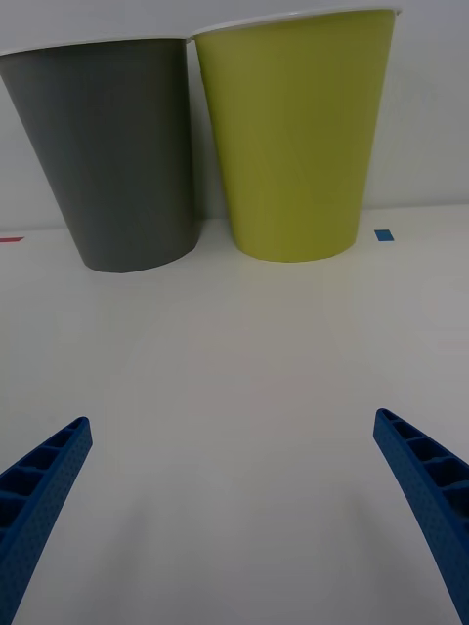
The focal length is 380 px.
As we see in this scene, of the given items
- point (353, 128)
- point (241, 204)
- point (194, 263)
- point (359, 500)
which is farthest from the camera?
point (194, 263)

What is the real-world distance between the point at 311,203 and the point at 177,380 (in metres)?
0.235

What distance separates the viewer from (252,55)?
0.326 metres

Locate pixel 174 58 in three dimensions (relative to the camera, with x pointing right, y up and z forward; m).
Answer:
(-0.058, 0.253, 0.375)

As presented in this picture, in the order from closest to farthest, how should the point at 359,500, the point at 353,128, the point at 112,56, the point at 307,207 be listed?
the point at 359,500
the point at 112,56
the point at 353,128
the point at 307,207

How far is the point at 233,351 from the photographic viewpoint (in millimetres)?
317

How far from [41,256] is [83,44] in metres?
0.297

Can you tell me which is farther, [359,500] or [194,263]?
[194,263]

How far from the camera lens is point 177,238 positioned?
1.545 feet

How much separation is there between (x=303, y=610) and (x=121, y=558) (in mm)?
89

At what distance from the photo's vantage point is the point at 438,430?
0.763 feet

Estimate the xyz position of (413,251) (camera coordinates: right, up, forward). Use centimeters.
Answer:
(20.9, 7.2, 44.0)

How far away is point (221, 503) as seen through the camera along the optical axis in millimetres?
206

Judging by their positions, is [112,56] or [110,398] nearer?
[110,398]

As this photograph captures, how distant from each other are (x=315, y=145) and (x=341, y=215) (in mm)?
86

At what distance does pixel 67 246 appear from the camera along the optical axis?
1.832ft

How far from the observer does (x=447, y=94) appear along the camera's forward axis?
0.482m

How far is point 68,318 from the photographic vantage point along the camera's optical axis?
386 millimetres

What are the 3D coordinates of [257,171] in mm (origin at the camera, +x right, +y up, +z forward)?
(25, 146, 393)

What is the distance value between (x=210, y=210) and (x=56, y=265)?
0.768ft

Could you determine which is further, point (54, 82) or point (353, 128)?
point (353, 128)

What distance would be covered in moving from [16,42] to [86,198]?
25.5 centimetres

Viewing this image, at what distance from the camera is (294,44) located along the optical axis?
31.3 centimetres
